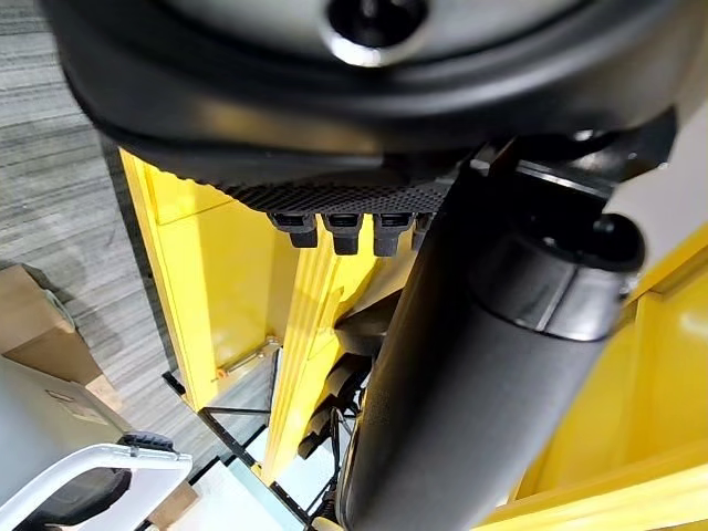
From the camera's viewpoint, the closer of the spot at pixel <204, 292> and the spot at pixel <270, 190> is the spot at pixel <270, 190>.
The spot at pixel <65, 190> lies at roughly 24.6 in from the camera.
From where the picture was taken, the spot at pixel <231, 294> is about 35.0 in away.
